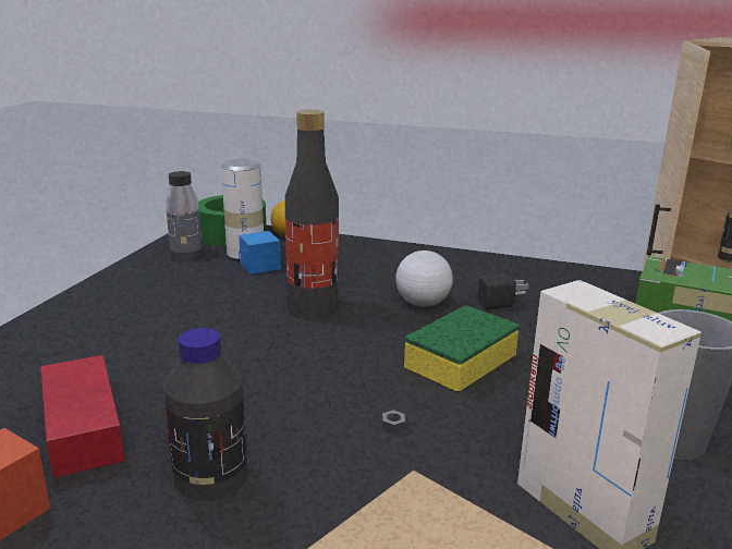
The distance from the camera to the can at pixel x=241, y=202 is 37 inches.
From the can at pixel x=241, y=202 to the block at pixel x=80, y=416 it is 17 inches.
Comparing the spot at pixel x=256, y=427 with the bottle at pixel x=312, y=226, the nearer to the camera is the spot at pixel x=256, y=427.
